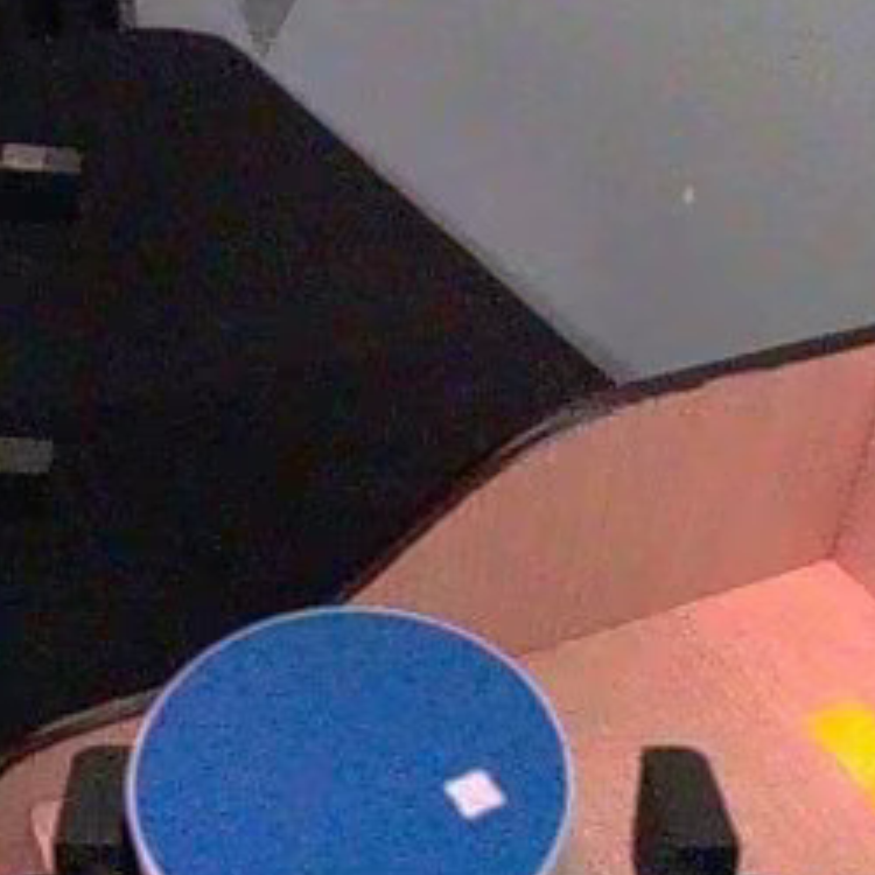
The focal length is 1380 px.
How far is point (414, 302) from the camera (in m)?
0.542
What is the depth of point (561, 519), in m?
0.248
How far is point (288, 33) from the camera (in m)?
0.714
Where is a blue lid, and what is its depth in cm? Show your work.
Location: (351, 789)
Opposite edges: (131, 787), (568, 787)
Span in the image = 568 - 131 = 437 px
Real span ≈ 4.6 cm
Distance = focal length * real span / span in the image = 1380 * 4.6 / 437 = 14.5 cm
